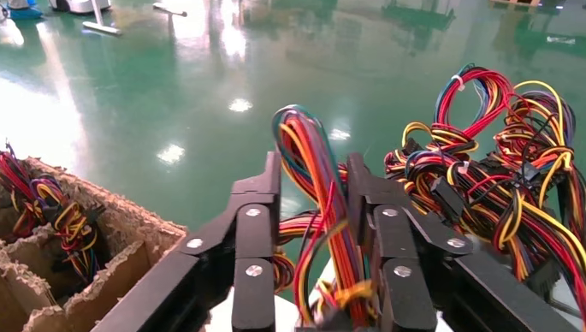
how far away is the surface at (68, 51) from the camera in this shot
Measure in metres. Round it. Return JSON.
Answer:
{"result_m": 3.2}
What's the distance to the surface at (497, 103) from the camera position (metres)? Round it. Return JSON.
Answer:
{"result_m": 0.3}
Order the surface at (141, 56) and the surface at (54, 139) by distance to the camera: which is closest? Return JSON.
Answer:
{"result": "surface at (54, 139)"}
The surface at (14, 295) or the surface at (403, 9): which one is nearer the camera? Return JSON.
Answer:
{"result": "surface at (14, 295)"}
